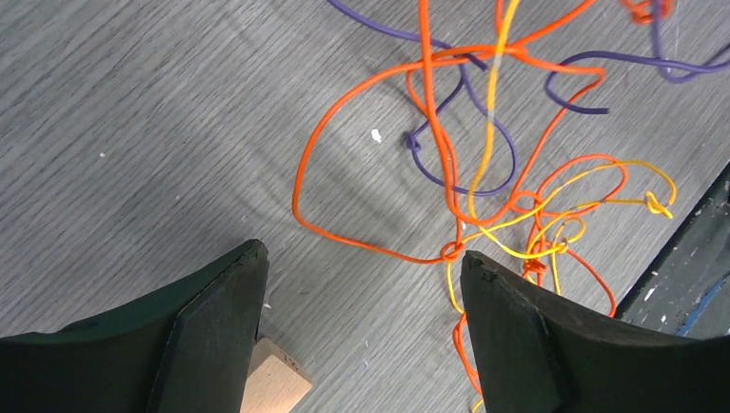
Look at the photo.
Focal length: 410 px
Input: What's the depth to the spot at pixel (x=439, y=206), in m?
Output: Looks like 0.186 m.
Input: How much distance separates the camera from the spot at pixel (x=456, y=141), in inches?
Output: Looks like 7.2 in.
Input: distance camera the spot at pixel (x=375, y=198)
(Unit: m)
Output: It's 0.173 m away.
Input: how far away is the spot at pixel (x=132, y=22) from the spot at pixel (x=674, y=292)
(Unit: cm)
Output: That's roughly 33.8 cm.
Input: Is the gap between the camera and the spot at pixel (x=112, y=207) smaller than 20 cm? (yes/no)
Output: Yes
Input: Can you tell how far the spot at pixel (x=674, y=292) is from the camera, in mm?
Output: Around 273 mm.
